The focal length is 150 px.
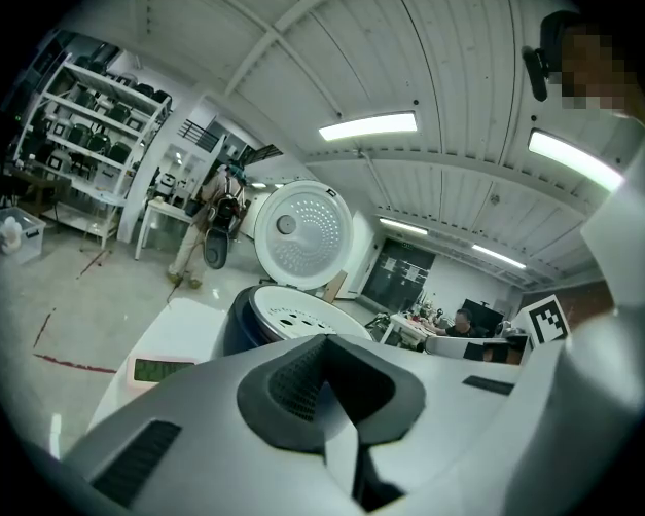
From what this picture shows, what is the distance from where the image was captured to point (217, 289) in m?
1.91

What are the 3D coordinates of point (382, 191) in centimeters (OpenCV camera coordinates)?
(128.8, -144.2, 308.3)

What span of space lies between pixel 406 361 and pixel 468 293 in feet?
17.36

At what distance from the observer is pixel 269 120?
2244 millimetres

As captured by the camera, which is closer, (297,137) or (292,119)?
(292,119)

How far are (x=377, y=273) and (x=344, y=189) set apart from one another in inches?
108.98

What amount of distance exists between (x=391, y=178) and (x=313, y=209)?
2.88 meters

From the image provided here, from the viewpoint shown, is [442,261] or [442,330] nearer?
[442,330]

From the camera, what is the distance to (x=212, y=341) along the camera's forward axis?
0.33 meters

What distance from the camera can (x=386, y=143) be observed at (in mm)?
1824

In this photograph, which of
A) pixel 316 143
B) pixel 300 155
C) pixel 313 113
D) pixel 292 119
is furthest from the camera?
pixel 300 155

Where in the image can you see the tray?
(295,314)

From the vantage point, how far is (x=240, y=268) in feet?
9.76

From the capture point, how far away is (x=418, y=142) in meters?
1.51

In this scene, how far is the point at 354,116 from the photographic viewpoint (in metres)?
1.56

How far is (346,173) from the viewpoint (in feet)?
10.10

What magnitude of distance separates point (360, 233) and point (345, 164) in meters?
1.77

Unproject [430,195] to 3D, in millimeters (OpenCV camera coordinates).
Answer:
(1985, -1151, 2400)
